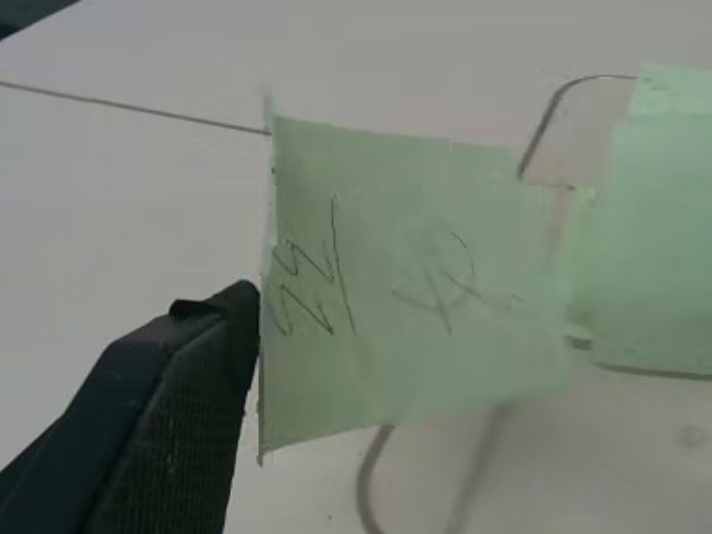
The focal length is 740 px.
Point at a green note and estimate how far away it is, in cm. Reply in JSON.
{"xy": [411, 306], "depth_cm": 12.3}
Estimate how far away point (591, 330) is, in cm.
19.6
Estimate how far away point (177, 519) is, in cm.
7.1
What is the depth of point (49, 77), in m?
0.384
